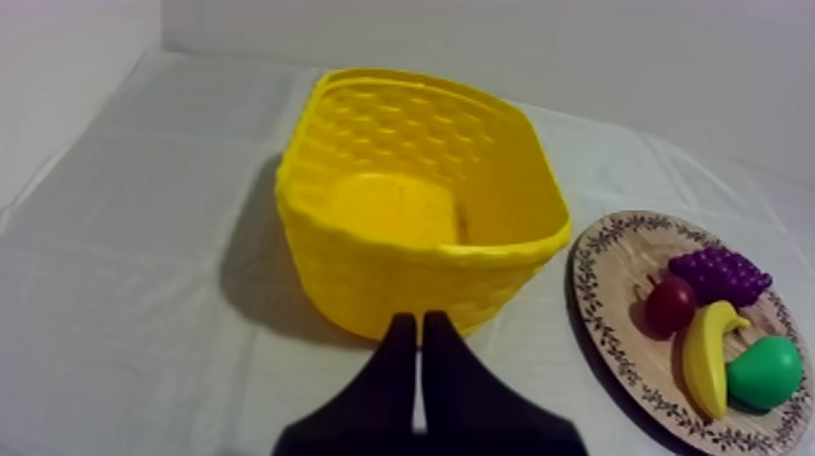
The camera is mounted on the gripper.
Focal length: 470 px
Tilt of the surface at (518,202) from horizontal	78 degrees
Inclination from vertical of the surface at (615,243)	83 degrees
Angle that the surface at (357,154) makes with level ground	77 degrees
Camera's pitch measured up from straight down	49 degrees
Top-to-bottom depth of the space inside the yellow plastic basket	4.4 inches
